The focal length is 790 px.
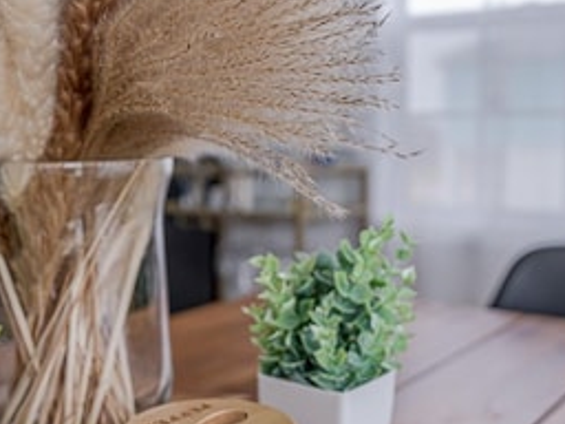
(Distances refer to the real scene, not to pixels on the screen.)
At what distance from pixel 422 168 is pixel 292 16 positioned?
2.31 meters

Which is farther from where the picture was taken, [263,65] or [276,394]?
[276,394]

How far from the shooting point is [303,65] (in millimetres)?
484

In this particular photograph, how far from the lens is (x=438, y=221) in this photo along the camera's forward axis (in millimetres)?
2702

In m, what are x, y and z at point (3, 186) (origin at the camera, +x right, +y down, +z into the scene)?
(-0.19, -0.02, 0.53)

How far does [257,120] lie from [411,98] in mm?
2367

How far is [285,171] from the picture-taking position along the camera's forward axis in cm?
49

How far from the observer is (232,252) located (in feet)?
10.7

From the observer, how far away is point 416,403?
3.01 ft

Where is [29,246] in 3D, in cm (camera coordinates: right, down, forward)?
(-18, 2, 56)

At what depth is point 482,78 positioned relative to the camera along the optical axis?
261 cm

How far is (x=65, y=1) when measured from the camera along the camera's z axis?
50 cm

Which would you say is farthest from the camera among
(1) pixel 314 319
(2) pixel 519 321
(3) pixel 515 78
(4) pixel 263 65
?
(3) pixel 515 78

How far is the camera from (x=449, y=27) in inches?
106

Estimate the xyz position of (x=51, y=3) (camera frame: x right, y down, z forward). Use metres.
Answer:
(-0.14, -0.13, 0.47)

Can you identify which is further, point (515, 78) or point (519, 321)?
point (515, 78)

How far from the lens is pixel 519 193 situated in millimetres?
2536

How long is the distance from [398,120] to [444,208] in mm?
349

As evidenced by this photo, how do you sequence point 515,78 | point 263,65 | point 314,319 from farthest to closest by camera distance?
point 515,78
point 314,319
point 263,65

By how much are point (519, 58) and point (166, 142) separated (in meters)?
2.18

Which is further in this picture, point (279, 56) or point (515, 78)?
point (515, 78)

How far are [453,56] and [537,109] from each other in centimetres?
36

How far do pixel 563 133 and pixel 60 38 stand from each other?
220cm
